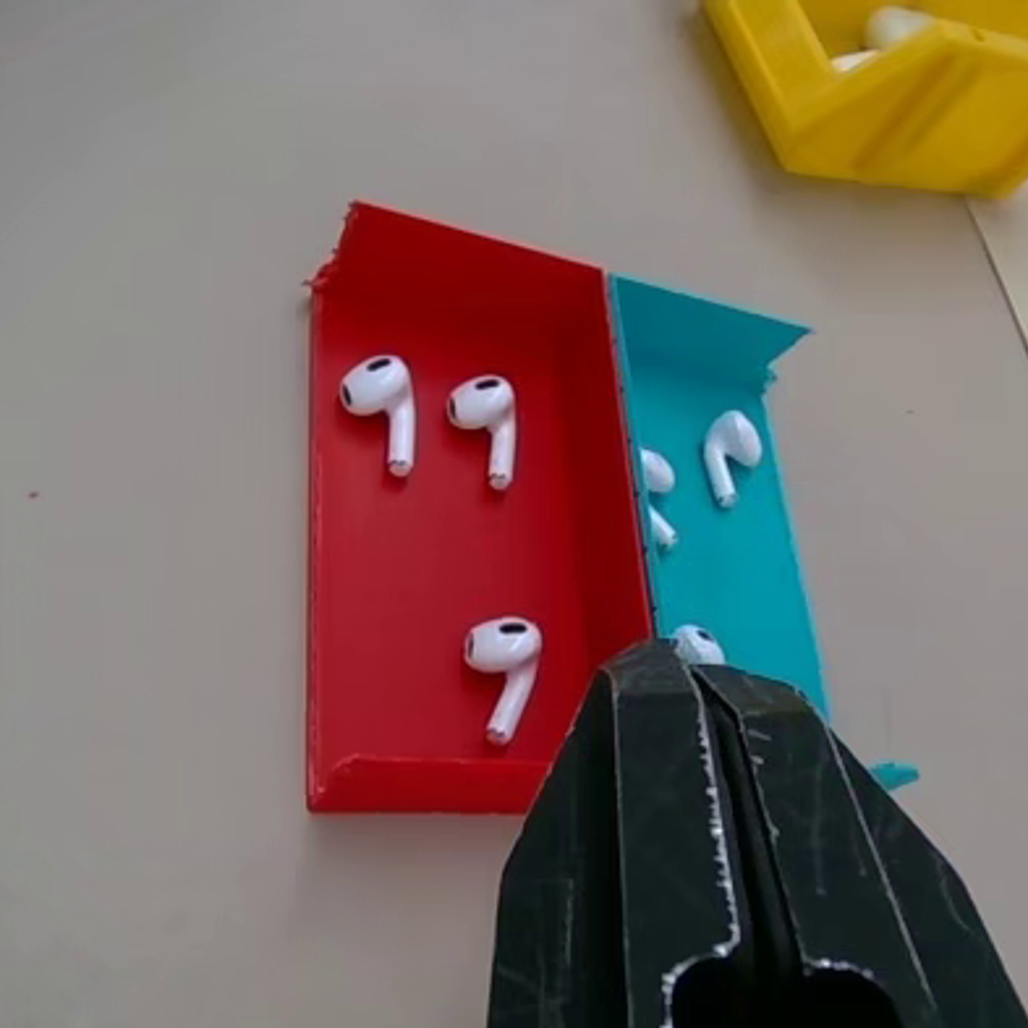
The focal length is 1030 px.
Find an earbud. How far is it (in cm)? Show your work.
Position in the image: (503, 647)
Edges: (502, 618), (502, 744)
Size in pixels = 744 - 618 = 126 px
Actual size ~ 3.1 cm
Depth = focal length * actual size / size in pixels = 1030 * 3.1 / 126 = 25.3 cm
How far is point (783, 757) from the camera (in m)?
0.073
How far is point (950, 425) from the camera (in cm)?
39.5
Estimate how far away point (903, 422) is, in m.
0.382
